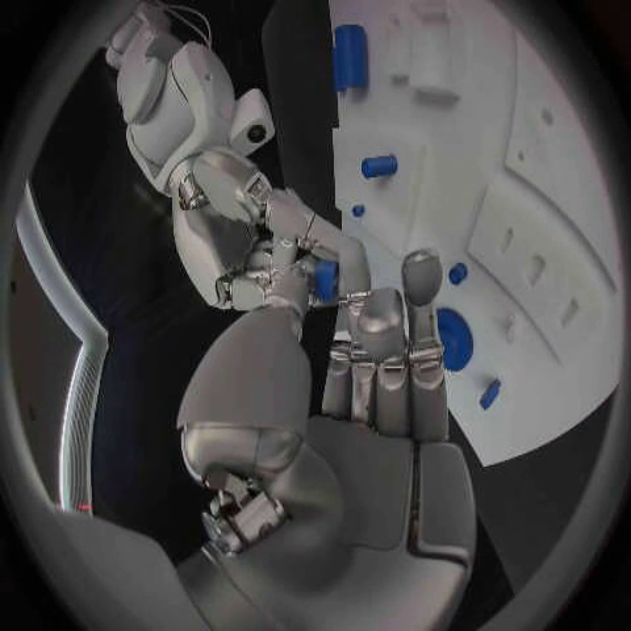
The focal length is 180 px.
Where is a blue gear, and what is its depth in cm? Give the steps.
Location: (455, 339)
Edge pixels: (451, 309), (461, 368)
Size in pixels = sqrt((461 - 451)^2 + (368 - 309)^2) = 60 px
Actual size ≈ 5.4 cm
Distance = focal length * actual size / size in pixels = 180 * 5.4 / 60 = 16.2 cm
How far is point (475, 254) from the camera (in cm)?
11.4
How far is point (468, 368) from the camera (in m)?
0.16
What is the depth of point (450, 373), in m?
0.19
